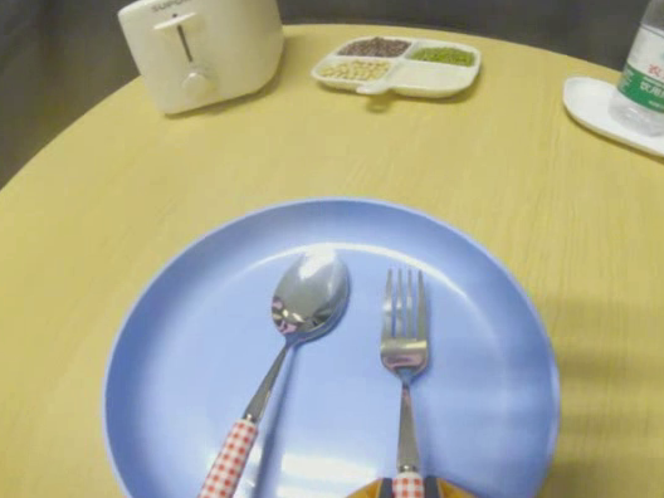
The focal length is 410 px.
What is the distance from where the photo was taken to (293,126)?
35.0cm

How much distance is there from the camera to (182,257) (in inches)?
8.55

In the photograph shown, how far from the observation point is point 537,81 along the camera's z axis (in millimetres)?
374

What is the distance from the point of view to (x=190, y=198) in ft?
1.02

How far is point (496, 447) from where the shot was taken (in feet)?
0.49

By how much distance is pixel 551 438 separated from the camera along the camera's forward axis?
0.428 ft

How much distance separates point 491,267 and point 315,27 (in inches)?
21.59

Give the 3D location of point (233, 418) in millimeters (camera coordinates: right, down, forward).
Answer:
(-52, 91, 182)

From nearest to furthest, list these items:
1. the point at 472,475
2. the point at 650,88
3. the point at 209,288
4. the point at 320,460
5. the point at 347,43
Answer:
the point at 472,475 < the point at 320,460 < the point at 209,288 < the point at 650,88 < the point at 347,43

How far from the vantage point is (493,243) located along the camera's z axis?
0.24 m

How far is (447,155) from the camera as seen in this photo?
297 mm

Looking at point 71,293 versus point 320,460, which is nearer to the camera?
point 320,460

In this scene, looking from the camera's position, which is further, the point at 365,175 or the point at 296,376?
the point at 365,175

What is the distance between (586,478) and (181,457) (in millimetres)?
202

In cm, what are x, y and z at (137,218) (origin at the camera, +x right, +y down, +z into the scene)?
(-15.8, -3.5, 31.0)

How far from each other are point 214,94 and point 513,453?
41.9 centimetres

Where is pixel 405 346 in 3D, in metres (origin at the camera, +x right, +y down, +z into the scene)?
(0.034, 0.052, 0.185)

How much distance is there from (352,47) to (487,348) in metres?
0.41

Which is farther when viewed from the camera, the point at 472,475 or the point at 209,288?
the point at 209,288

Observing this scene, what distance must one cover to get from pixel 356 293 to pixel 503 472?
127 mm

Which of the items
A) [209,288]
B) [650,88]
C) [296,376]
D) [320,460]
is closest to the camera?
[320,460]

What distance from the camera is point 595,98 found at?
34.4 cm

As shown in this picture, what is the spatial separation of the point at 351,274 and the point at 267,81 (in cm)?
28.9
